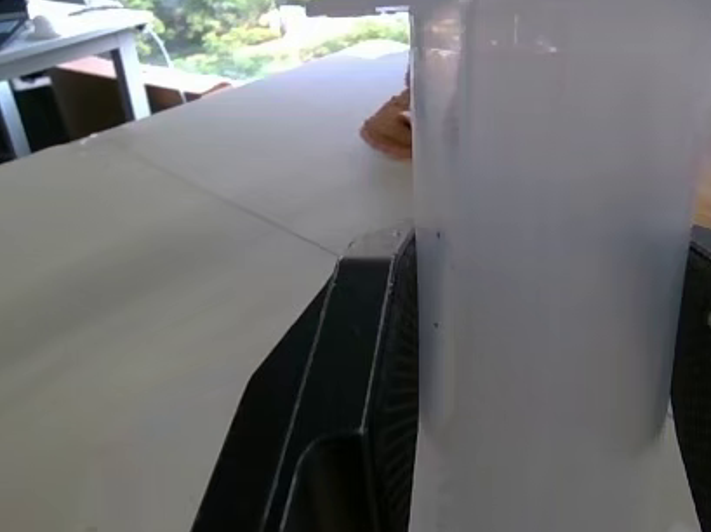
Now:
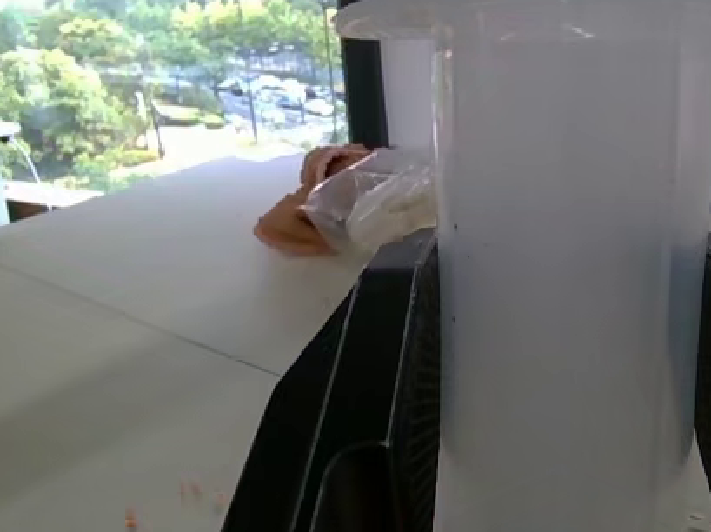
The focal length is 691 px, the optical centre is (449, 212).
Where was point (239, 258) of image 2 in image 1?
[346, 158]
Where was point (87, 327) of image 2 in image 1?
[215, 221]
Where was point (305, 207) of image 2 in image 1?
[406, 115]
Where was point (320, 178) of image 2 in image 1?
hidden
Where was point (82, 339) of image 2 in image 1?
[210, 232]
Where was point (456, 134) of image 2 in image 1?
moved
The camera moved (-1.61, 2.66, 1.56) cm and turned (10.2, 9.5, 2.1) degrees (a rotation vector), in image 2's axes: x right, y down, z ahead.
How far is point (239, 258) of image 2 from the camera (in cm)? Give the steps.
In image 1: (346, 158)
Lens distortion: small
Without the rotation = (346, 158) rotated by (-10.2, -9.5, -2.1) degrees = (224, 288)
Parallax in y = 288 - 258 = 30 px
Pixels from centre = 288 - 212 = 76 px
Depth = (focal length × move down - pixels from centre × move ahead) / parallax = (691 × 2.66 - 76 × 1.56) / 30 = (1838.06 - 118.56) / 30 = 1719.5 / 30 = 57.3 cm
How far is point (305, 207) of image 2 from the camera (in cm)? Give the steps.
In image 1: (406, 115)
Lens distortion: small
Without the rotation = (406, 115) rotated by (-10.2, -9.5, -2.1) degrees = (288, 242)
Parallax in y = 242 - 207 = 35 px
Pixels from centre = 242 - 212 = 30 px
Depth = (focal length × move down - pixels from centre × move ahead) / parallax = (691 × 2.66 - 30 × 1.56) / 35 = (1838.06 - 46.8) / 35 = 1791.26 / 35 = 51.2 cm
